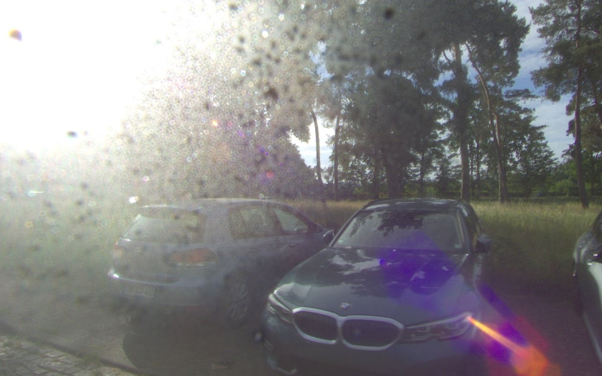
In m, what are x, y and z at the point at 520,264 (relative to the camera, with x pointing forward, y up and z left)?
(5.80, -1.10, -3.27)

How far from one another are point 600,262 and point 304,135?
20.1 m

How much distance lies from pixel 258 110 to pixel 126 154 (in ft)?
30.7

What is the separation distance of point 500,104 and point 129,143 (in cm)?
3931

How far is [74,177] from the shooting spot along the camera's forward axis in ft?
171

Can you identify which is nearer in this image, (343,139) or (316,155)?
(316,155)

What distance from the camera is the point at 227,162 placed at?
24.5 meters

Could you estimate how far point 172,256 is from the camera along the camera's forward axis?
4.43 metres

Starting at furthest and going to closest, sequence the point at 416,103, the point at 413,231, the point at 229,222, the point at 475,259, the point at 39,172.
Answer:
the point at 39,172, the point at 416,103, the point at 413,231, the point at 229,222, the point at 475,259

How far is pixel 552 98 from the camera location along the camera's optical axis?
113ft

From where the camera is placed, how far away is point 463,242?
13.1 ft

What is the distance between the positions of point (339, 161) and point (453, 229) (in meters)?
50.2

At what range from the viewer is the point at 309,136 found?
78.0ft

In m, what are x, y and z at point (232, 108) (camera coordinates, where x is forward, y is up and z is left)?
(23.76, 4.50, 4.00)

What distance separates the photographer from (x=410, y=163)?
11345mm

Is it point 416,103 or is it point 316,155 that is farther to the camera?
point 316,155

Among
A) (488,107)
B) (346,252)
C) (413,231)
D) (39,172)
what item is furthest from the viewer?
(39,172)

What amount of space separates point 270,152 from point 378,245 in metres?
21.1

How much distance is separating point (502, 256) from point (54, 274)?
24.1 feet

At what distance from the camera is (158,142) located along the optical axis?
32.0 metres

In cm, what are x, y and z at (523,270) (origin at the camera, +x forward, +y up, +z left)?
(574, -117, -328)

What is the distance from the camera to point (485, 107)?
50.3 meters

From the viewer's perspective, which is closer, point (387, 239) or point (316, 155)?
point (387, 239)
